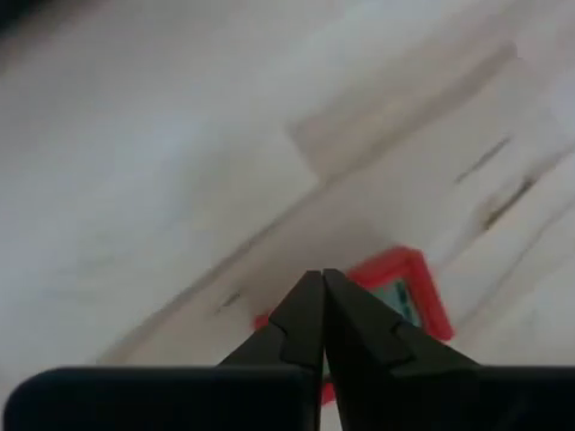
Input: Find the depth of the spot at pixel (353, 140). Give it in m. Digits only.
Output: 0.138
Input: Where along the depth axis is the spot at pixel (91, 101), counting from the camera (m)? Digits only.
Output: 0.121
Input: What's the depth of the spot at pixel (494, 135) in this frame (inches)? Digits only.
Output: 5.8
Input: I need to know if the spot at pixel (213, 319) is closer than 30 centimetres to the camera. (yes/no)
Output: Yes.
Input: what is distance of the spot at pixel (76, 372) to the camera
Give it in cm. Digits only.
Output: 3.4
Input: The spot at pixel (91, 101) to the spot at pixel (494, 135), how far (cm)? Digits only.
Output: 14.4
